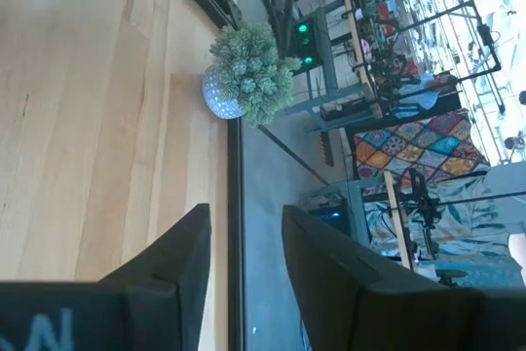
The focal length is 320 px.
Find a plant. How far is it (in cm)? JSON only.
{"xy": [255, 73], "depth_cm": 44.8}
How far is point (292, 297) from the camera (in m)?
2.67
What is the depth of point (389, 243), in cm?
288.9
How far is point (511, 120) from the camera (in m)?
3.30
